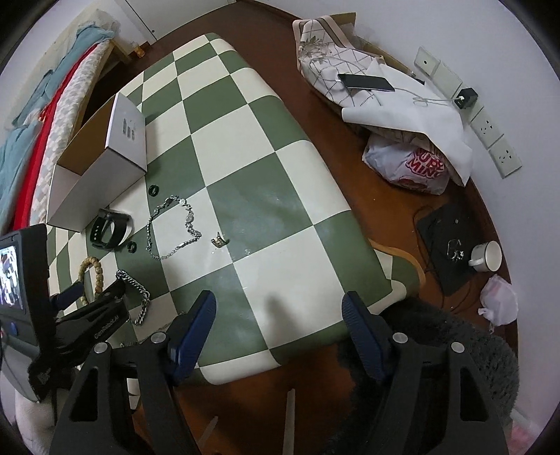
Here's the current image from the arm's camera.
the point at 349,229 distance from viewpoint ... 0.168 meters
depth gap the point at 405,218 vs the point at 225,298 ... 0.381 meters
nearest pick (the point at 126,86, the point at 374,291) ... the point at 374,291
